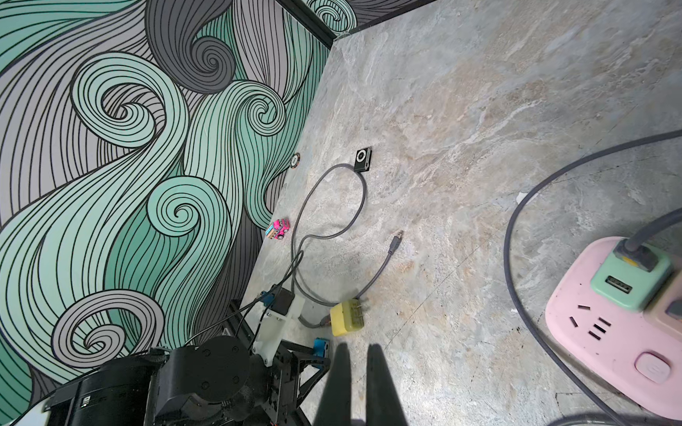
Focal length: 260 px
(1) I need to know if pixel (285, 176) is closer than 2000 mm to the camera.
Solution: Yes
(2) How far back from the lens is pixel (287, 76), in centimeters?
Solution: 68.9 cm
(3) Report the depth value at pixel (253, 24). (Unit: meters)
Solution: 0.616 m
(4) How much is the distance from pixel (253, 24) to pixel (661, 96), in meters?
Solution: 0.703 m
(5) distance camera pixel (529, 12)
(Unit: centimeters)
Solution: 33.0 cm
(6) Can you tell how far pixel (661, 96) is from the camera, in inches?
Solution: 8.7 in
